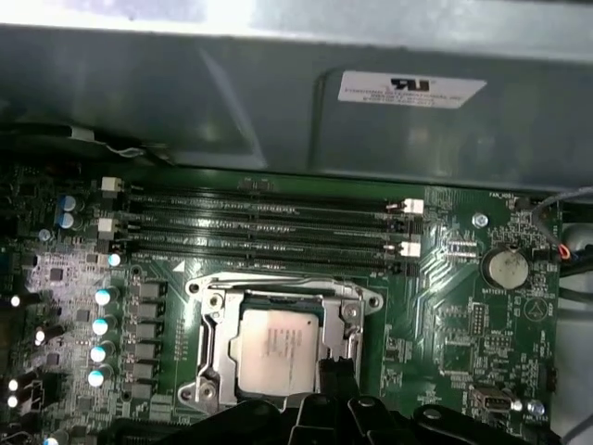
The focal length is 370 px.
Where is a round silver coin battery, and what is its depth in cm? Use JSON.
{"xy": [508, 268], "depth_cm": 18.3}
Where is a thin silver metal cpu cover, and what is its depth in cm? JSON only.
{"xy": [278, 346], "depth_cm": 18.2}
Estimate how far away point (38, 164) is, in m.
0.194
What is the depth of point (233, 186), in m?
0.191
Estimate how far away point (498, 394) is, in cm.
17.9
